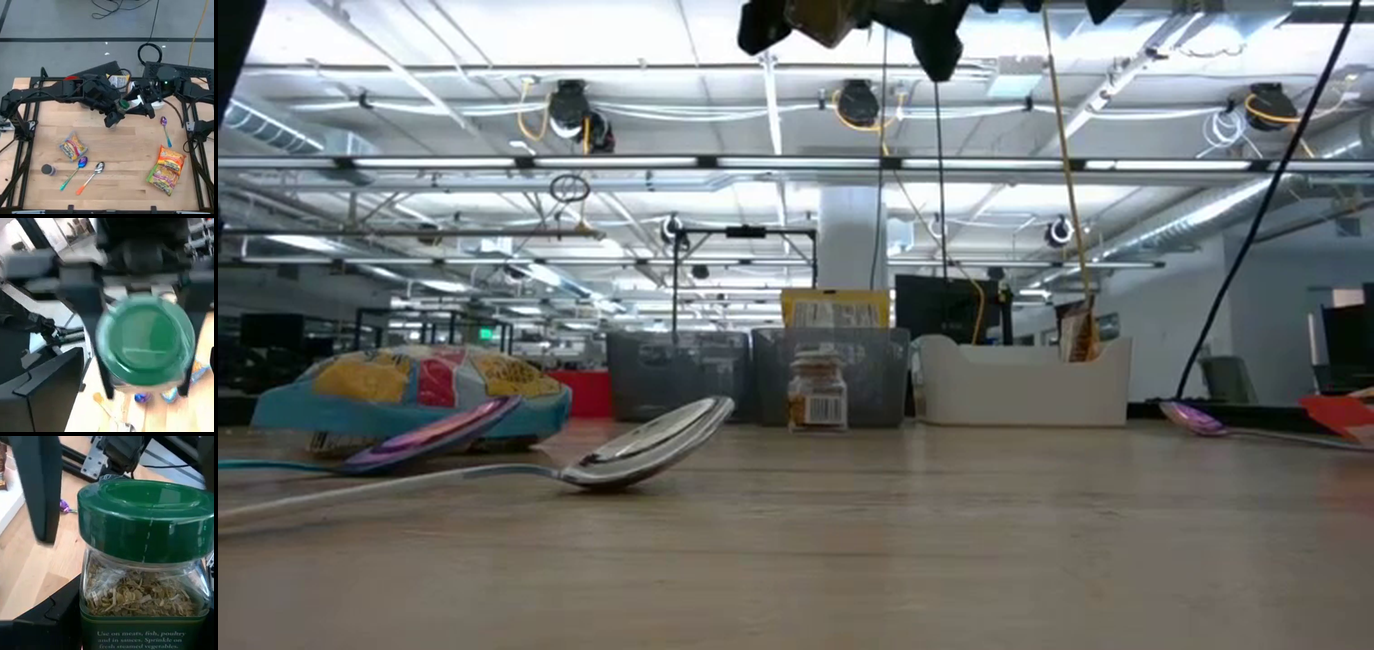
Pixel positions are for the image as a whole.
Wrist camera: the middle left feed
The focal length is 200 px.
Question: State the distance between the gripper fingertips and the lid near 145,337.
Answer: 18 mm

